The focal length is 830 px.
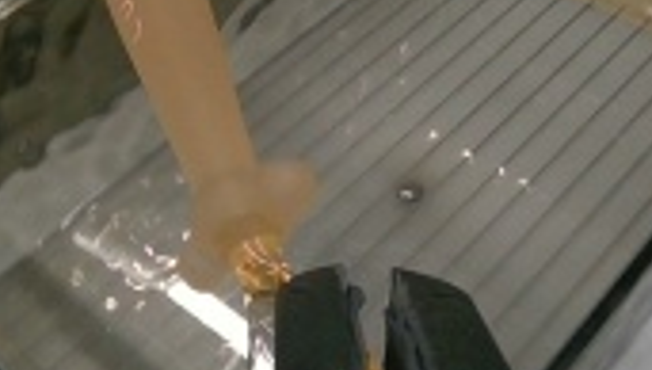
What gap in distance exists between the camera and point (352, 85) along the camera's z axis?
28.7 centimetres

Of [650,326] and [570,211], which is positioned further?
[570,211]

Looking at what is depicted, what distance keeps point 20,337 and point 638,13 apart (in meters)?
0.233

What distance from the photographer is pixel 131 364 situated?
0.220 m

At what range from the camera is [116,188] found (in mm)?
260

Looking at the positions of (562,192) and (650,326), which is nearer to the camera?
(650,326)

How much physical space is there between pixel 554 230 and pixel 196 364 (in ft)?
0.362

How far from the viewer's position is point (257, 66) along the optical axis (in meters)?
0.292

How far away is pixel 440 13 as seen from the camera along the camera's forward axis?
0.309 m

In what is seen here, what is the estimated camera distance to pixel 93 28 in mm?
228

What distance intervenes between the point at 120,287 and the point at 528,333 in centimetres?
11.5

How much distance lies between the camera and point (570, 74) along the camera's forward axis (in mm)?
287

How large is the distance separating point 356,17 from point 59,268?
0.463 feet

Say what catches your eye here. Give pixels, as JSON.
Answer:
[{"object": "orange utensil", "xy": [181, 62]}]

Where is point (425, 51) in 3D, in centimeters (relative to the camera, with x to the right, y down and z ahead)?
(3.4, -4.5, 29.6)

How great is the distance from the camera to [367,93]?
28.4 cm

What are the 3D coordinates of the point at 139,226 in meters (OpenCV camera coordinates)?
(-0.057, 0.013, 0.250)
